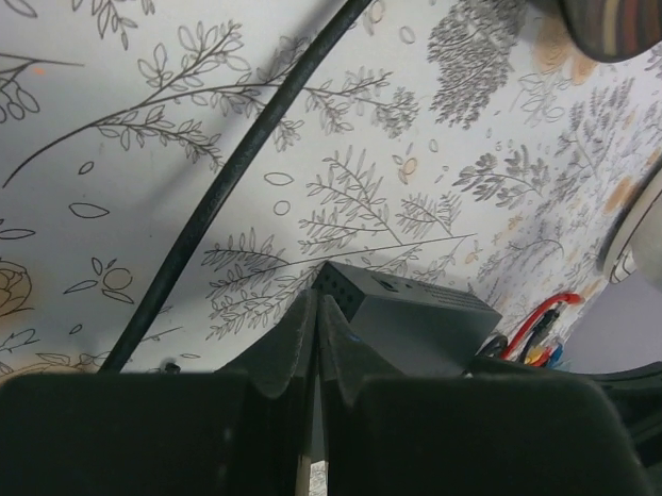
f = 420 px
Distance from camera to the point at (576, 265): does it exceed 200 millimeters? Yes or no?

Yes

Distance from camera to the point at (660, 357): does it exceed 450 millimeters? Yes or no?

Yes

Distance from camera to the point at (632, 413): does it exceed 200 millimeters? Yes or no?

Yes

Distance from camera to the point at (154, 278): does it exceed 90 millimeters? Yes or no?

Yes

